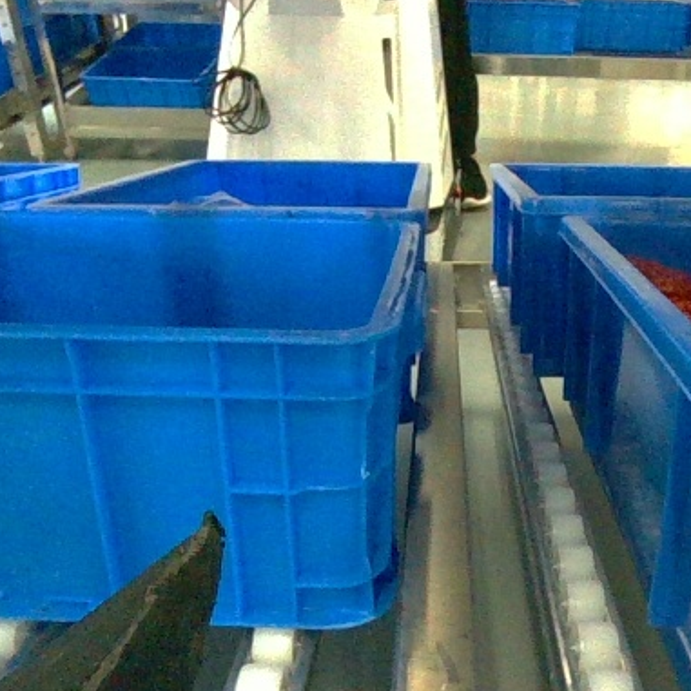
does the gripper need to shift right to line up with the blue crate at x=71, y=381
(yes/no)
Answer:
no
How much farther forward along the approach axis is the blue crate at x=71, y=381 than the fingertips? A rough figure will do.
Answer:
20 cm
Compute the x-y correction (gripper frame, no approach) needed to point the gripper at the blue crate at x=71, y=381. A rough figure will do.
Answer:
left: 17 cm, then down: 8 cm
